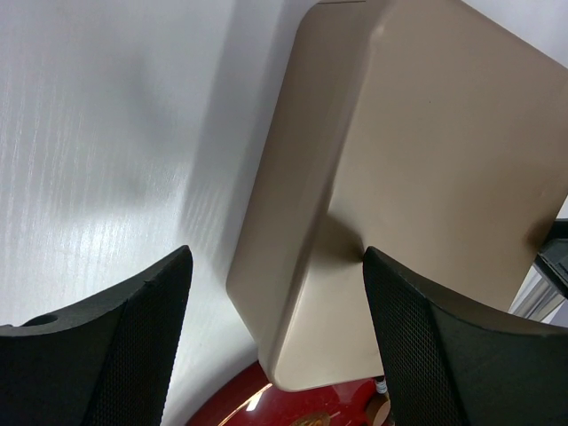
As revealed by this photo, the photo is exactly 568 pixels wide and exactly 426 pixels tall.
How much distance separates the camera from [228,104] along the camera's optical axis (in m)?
0.166

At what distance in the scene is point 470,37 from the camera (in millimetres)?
136

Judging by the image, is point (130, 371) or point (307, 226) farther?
point (307, 226)

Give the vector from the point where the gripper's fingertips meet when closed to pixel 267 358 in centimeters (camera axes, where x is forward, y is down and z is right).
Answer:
(1.0, 4.8, -0.5)

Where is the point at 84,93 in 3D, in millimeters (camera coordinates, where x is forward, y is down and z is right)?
(136, -48, -79)

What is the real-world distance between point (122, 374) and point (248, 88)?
0.432 feet

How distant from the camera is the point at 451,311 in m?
0.081

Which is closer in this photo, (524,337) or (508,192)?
(524,337)

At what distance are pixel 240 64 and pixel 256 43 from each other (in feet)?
0.039

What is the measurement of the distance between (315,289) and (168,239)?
0.082 metres

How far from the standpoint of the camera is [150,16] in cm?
13.5

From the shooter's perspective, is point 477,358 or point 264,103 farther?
point 264,103

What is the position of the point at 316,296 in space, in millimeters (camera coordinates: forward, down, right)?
(153, 36, 14)

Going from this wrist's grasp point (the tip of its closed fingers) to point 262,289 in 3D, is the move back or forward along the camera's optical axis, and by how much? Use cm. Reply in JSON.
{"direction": "forward", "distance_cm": 2.0}

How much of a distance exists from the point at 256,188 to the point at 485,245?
0.136 meters

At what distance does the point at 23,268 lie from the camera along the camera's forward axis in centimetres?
15.2

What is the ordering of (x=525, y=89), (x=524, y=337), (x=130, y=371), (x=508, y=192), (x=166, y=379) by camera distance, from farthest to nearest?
(x=508, y=192), (x=525, y=89), (x=166, y=379), (x=130, y=371), (x=524, y=337)

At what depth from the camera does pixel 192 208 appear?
7.06 inches

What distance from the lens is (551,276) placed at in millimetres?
251

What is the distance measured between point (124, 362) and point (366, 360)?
140 millimetres

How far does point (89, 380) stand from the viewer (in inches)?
2.70

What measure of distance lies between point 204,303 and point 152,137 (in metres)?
0.104

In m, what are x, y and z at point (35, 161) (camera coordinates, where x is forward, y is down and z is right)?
(0.137, -0.021, -0.099)

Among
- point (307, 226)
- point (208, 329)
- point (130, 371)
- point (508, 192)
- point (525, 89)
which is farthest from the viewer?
point (208, 329)

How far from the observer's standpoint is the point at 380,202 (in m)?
0.149

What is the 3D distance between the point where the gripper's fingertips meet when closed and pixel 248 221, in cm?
4.8

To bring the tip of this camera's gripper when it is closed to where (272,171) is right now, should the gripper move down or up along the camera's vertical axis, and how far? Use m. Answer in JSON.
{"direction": "up", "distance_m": 0.040}
